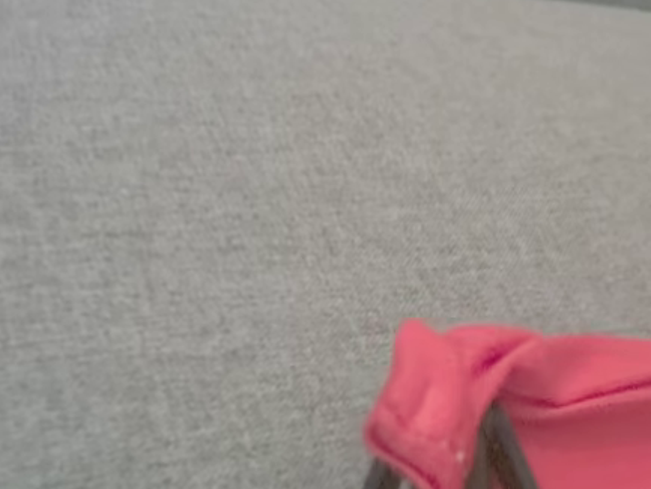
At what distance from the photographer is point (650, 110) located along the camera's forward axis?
219mm

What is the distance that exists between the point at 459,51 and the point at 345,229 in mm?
89

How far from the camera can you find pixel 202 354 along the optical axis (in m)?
0.128

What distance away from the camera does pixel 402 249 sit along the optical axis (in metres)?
0.154

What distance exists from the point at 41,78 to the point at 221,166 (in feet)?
0.140

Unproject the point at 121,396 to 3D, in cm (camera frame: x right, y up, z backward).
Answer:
(-3.2, -2.4, -12.0)

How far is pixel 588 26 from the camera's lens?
0.251 metres

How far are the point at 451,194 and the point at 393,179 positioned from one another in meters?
0.014

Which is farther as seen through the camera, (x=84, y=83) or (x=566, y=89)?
(x=566, y=89)

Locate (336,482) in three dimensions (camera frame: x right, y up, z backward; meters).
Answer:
(0.001, -0.038, -0.116)

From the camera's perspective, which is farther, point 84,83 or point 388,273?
point 84,83

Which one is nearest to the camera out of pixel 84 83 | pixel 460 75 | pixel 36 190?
pixel 36 190

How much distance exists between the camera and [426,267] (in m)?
0.152

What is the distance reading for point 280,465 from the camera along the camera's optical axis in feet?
0.382

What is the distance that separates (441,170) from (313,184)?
0.106ft

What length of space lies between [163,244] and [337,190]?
0.130 feet

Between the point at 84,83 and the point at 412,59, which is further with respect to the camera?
the point at 412,59

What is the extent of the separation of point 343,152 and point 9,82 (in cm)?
6.9

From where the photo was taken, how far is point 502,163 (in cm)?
18.3

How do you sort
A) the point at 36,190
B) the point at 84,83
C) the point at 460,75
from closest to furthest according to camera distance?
the point at 36,190 < the point at 84,83 < the point at 460,75

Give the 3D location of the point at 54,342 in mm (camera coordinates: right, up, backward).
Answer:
(-43, -16, -124)

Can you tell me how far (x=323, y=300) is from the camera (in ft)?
0.461

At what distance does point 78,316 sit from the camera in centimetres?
12.9
